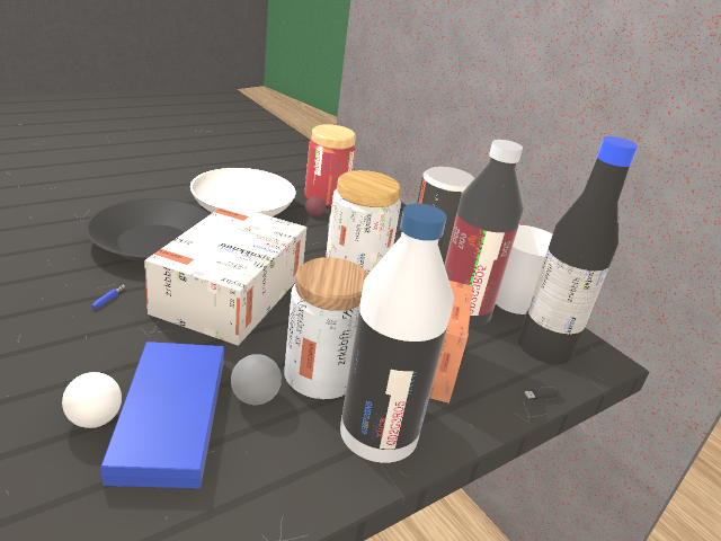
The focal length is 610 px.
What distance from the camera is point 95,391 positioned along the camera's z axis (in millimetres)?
462

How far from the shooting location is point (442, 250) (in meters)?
0.730

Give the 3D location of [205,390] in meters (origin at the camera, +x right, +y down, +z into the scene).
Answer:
(-0.128, 0.099, 0.504)

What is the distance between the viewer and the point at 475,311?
662 millimetres

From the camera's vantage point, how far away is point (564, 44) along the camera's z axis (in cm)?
97.7

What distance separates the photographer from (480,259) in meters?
0.628

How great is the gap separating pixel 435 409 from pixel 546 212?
24.63 inches

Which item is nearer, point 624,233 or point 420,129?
point 624,233

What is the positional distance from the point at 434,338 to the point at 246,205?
1.571 ft

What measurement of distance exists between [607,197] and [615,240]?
0.045 meters

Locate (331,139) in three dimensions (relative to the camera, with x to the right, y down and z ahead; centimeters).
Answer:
(-3.9, -17.9, 82.8)

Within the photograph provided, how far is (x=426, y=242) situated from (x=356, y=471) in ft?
0.643

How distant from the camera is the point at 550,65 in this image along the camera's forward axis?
1.007 metres

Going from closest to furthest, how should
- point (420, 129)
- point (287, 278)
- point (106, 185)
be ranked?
point (287, 278) < point (106, 185) < point (420, 129)

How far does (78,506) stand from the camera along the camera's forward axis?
0.422m

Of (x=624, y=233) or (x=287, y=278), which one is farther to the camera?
(x=624, y=233)

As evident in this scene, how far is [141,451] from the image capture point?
0.443m

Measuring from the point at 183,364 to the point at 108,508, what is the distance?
0.444 feet

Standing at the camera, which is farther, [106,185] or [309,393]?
[106,185]

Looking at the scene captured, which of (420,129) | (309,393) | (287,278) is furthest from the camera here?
(420,129)

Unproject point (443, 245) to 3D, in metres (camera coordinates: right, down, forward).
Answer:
(0.099, -0.030, 0.726)

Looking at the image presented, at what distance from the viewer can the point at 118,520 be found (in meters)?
0.417

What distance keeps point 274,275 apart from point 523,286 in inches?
10.90
